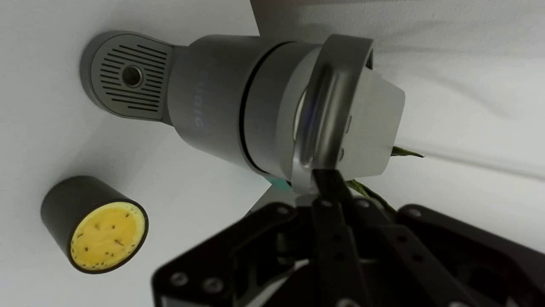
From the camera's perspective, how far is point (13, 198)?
0.370 m

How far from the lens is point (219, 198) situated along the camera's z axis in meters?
0.638

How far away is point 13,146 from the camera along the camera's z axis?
14.04 inches

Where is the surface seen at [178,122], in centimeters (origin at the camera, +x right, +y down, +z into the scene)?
(-9.6, -3.3, 32.0)

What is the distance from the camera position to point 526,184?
2.222 ft

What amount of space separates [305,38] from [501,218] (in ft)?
2.172

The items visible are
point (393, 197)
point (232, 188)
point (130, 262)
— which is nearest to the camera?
point (130, 262)

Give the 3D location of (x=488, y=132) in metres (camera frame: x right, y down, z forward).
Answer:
(0.458, -0.047, 0.662)

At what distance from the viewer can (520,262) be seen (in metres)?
0.094

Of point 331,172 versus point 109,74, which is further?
point 109,74

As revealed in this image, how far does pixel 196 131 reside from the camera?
0.301 meters

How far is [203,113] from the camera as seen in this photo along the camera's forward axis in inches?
10.73

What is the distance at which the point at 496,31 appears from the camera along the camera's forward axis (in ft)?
1.807

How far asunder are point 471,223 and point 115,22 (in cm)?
92.0

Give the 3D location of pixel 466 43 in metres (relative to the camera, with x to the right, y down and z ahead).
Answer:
(0.368, -0.211, 0.592)

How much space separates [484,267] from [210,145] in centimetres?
24.2

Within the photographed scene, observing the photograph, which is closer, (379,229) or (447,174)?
(379,229)

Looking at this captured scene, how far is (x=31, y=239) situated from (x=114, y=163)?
0.443ft

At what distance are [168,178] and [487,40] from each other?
619mm

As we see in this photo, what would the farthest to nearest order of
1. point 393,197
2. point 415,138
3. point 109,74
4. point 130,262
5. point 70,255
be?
1. point 393,197
2. point 415,138
3. point 130,262
4. point 109,74
5. point 70,255

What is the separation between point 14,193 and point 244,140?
0.307m

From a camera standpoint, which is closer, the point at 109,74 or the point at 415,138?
the point at 109,74

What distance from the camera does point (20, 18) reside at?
331mm
